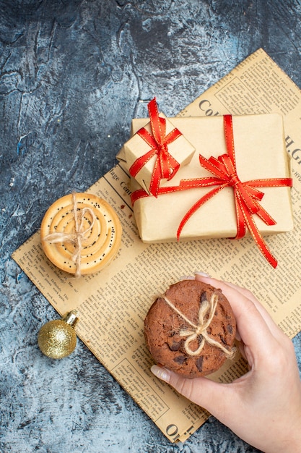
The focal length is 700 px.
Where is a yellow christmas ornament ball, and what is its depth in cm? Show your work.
Location: (58, 336)
Opposite edges: (46, 354), (76, 310)
Size in the image = √((76 − 46)² + (354 − 310)²) = 53 px
Actual size ≈ 3.9 cm
Depth = focal length × actual size ÷ size in the image = 700 × 3.9 ÷ 53 = 51.5 cm
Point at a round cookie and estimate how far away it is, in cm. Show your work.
Location: (187, 327)
Opposite edges: (190, 280), (191, 377)
Size in the image = √((191 − 190)² + (377 − 280)²) = 97 px
Actual size ≈ 6.7 cm
Depth = focal length × actual size ÷ size in the image = 700 × 6.7 ÷ 97 = 48.4 cm
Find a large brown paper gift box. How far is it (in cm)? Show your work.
Location: (221, 206)
Opposite edges: (139, 231), (284, 140)
Size in the image = √((284 − 139)² + (231 − 140)²) = 171 px
Actual size ≈ 13.1 cm
Depth = focal length × actual size ÷ size in the image = 700 × 13.1 ÷ 171 = 53.6 cm
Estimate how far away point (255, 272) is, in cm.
56.3
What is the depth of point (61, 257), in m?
0.523
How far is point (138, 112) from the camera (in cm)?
57.6
